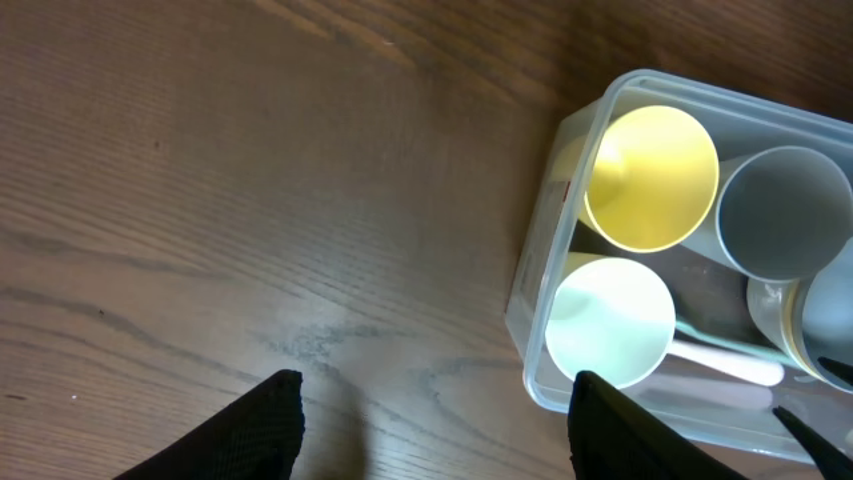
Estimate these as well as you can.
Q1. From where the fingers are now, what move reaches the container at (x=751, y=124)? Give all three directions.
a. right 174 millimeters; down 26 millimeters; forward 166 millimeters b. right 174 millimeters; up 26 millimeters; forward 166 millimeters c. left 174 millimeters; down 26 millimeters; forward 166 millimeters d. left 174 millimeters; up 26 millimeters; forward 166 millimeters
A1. b

